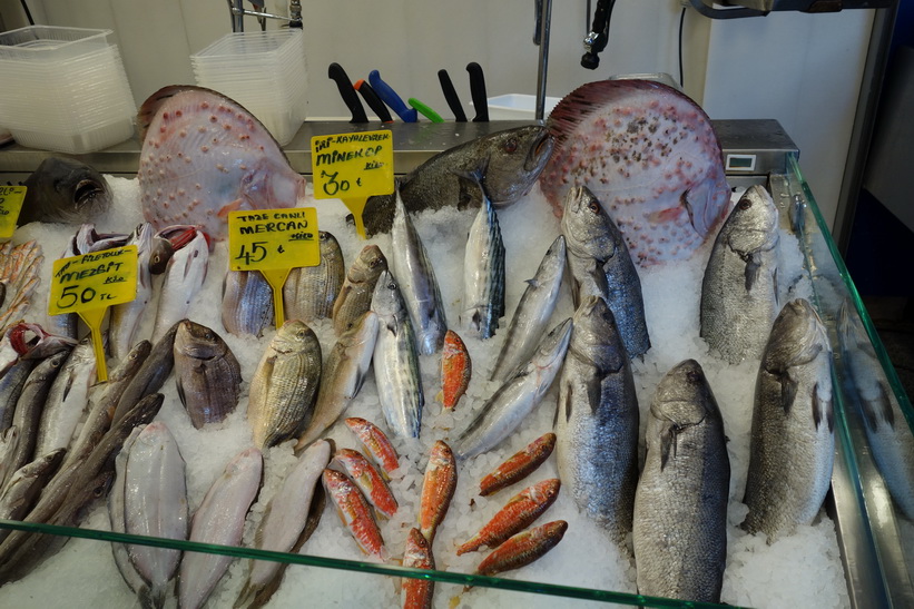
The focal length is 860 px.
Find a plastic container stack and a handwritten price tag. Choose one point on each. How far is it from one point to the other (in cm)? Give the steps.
Plastic container stack: pixel (259, 76), depth: about 164.7 cm
Handwritten price tag: pixel (94, 290), depth: about 139.4 cm
Difference across the image: about 46.6 cm
Depth difference = 164.7 - 139.4 = 25.3 cm
Total distance = sqrt(difference across the image^2 + depth difference^2) = sqrt(46.6^2 + 25.3^2) = 53.0 cm
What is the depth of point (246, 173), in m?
1.484
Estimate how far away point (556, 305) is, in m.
1.324
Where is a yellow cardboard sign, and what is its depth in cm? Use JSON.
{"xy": [353, 168], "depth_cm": 145.6}
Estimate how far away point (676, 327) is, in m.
1.320
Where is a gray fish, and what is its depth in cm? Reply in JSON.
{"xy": [598, 420], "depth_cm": 112.4}
